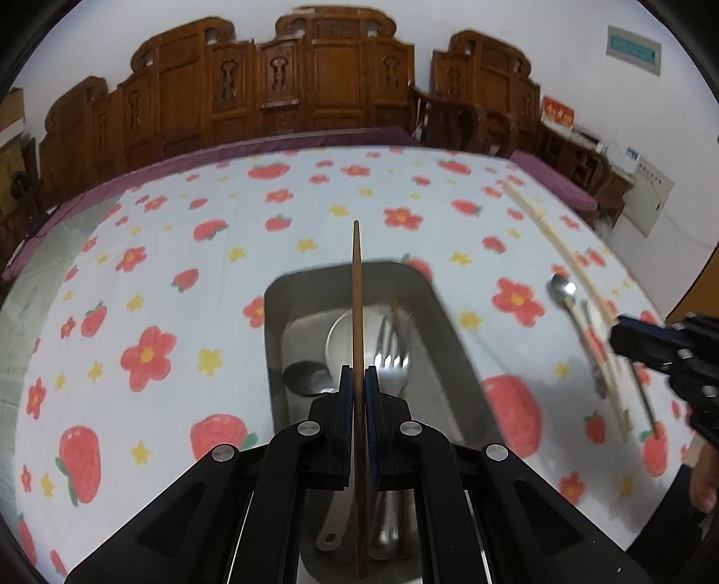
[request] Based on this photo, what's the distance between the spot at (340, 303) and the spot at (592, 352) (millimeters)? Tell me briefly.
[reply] The distance of the spot at (340, 303) from the spot at (592, 352) is about 285 mm.
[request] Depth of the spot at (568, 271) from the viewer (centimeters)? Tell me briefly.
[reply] Looking through the camera, the spot at (568, 271) is about 31.7 cm away.
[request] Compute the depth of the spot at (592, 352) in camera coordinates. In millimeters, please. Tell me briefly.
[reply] The spot at (592, 352) has a depth from the camera of 227 mm.
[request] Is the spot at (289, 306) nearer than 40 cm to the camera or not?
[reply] yes
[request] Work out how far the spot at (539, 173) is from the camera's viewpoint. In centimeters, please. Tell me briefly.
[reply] The distance from the camera to the spot at (539, 173) is 88.1 cm.
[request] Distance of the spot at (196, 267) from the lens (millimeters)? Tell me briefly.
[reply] The spot at (196, 267) appears at a camera distance of 277 mm.
